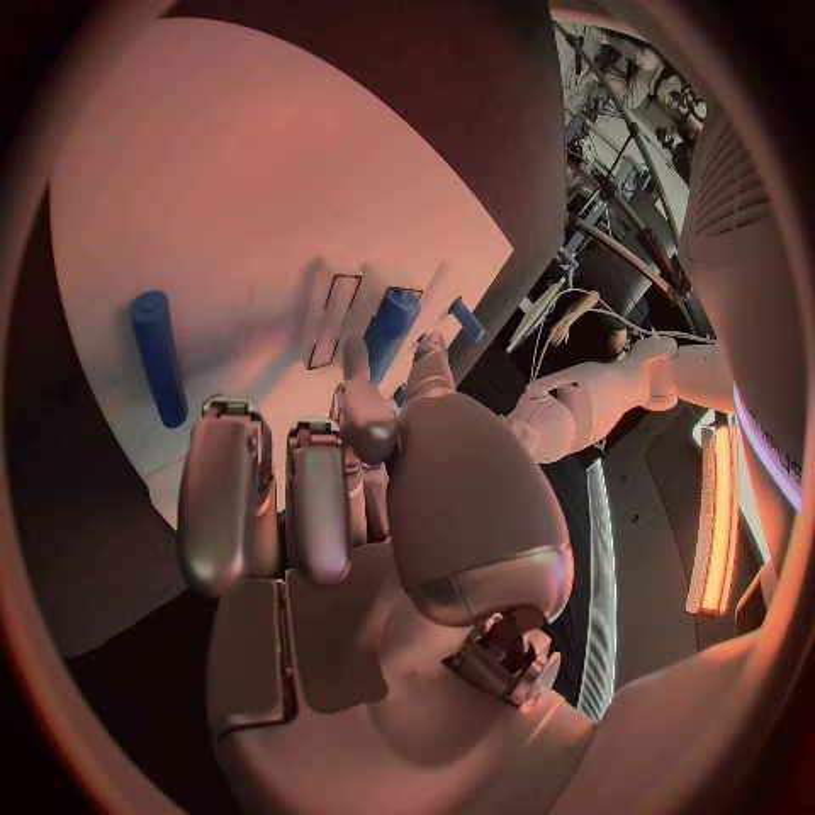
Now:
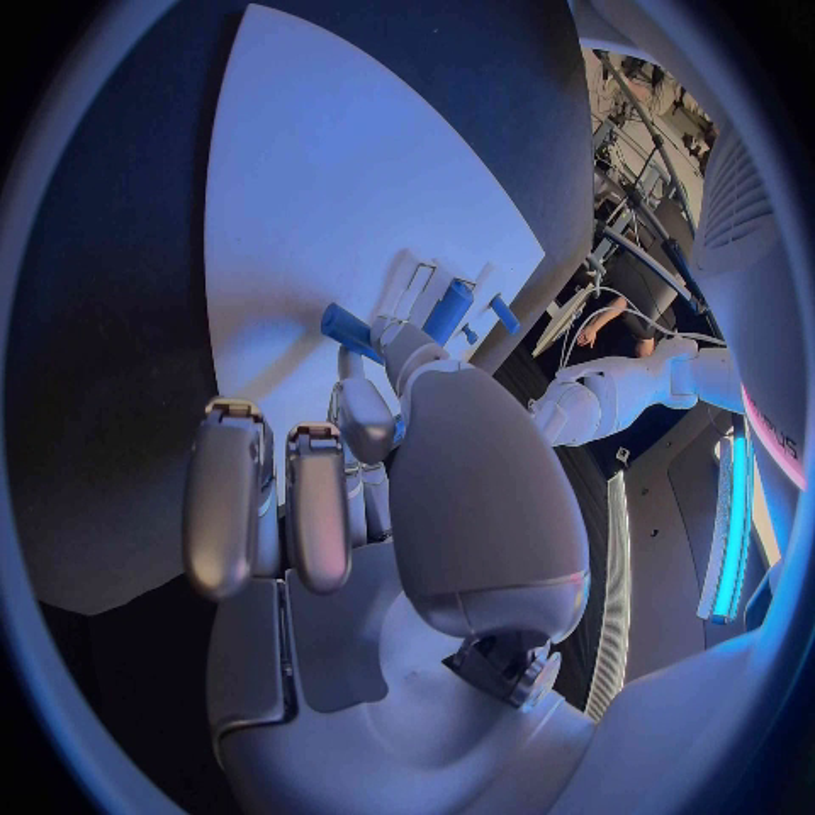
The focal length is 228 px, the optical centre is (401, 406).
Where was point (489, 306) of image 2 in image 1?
[449, 312]
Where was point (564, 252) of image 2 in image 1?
[535, 246]
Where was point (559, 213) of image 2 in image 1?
[528, 203]
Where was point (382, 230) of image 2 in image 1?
[281, 238]
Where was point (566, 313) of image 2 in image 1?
[539, 308]
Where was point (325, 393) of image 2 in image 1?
hidden
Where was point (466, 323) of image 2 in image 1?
[419, 336]
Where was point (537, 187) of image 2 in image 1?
[500, 171]
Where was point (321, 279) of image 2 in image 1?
[210, 313]
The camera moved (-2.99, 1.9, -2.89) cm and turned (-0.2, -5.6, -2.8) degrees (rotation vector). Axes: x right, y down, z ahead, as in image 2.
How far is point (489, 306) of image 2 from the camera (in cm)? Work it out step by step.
Same point in image 1: (449, 312)
Lens distortion: too large to triangulate
Estimated depth ≈ 27.5 cm
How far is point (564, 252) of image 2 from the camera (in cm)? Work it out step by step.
Same point in image 1: (535, 246)
Lens distortion: too large to triangulate
Estimated depth ≈ 33.9 cm
